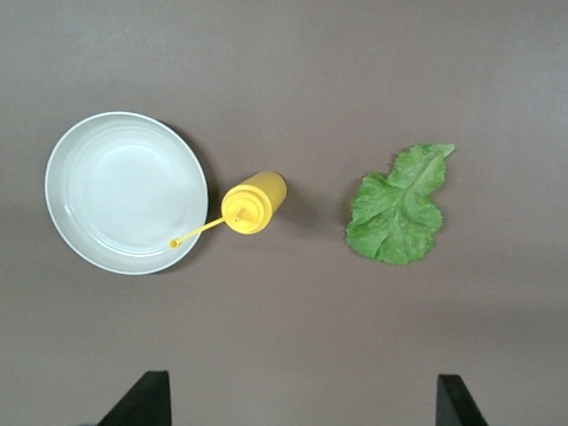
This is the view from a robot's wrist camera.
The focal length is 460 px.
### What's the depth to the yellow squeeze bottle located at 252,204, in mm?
421 mm or so.

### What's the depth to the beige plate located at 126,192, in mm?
567 mm or so.

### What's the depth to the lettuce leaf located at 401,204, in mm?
557 mm or so.

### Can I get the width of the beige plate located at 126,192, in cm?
I'd estimate 19.6 cm.

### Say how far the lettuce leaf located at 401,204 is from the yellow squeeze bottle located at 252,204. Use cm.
Somewhere around 20.7 cm.

